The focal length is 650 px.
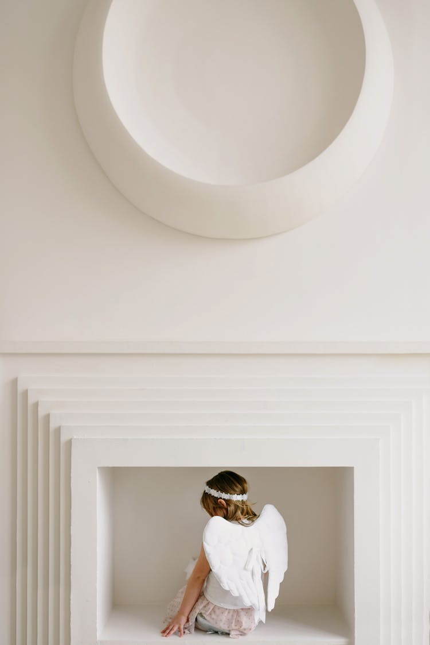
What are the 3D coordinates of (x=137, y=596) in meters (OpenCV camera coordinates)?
(-0.21, 0.74, 1.77)

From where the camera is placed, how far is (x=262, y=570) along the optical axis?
160 cm

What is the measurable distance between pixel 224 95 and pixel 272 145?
17cm

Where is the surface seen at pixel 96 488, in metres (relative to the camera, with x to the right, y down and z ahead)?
(-0.28, 0.39, 1.55)

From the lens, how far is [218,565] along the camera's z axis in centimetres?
151

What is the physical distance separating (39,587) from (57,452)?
0.32 meters

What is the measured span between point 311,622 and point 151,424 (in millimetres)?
656

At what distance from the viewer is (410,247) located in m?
1.62

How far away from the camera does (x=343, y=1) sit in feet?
5.23

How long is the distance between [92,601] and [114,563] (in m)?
0.23

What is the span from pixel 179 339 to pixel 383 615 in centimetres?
82

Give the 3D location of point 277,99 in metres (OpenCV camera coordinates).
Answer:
(0.16, -0.56, 1.64)

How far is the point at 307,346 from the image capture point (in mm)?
1575

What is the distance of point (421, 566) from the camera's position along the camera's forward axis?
1569mm

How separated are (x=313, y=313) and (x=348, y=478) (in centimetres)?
42

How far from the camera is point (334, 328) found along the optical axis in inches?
63.4

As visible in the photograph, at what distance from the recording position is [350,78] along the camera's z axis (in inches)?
63.2

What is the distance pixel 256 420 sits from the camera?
1573mm
